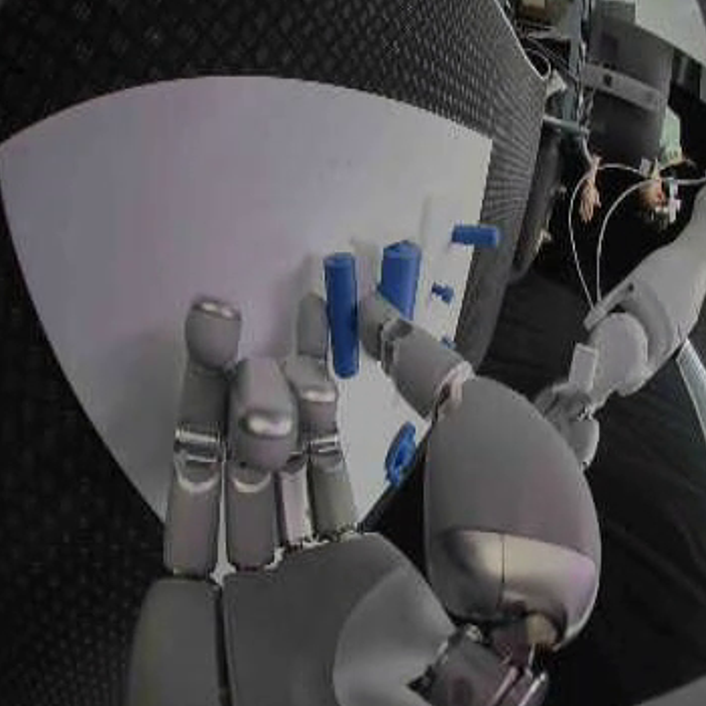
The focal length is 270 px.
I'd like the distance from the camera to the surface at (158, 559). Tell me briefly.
Close to 116 millimeters.
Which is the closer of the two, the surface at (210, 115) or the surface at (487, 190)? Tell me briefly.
The nearer one is the surface at (210, 115).
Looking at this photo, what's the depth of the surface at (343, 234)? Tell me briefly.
I'd say 147 millimeters.
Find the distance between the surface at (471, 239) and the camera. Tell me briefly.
Depth: 226 millimeters.
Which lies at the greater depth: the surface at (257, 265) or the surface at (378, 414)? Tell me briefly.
The surface at (378, 414), I'd say.
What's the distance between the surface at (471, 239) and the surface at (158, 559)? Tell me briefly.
About 307 millimeters apart.
